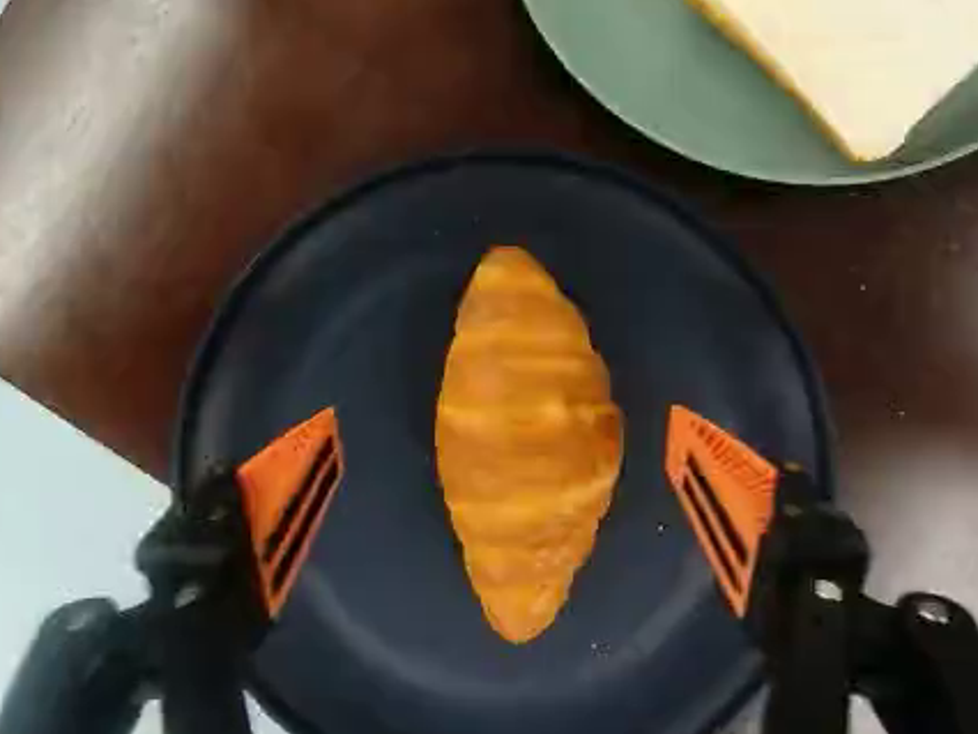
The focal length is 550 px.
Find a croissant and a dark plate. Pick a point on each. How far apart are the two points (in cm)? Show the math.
Croissant: pixel (528, 447), depth: about 17.8 cm
Dark plate: pixel (367, 677), depth: about 22.2 cm
Gap in the image plane: about 12.1 cm
Depth gap = 22.2 - 17.8 = 4.4 cm
Straight-line distance = sqrt(gap in the image plane^2 + depth gap^2) = sqrt(12.1^2 + 4.4^2) = 12.9 cm
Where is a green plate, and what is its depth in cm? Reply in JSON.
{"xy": [585, 10], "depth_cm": 21.9}
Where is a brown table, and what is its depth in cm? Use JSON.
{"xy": [90, 217], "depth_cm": 23.5}
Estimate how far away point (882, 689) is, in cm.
10.1
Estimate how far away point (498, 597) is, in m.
0.193
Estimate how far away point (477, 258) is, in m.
0.228
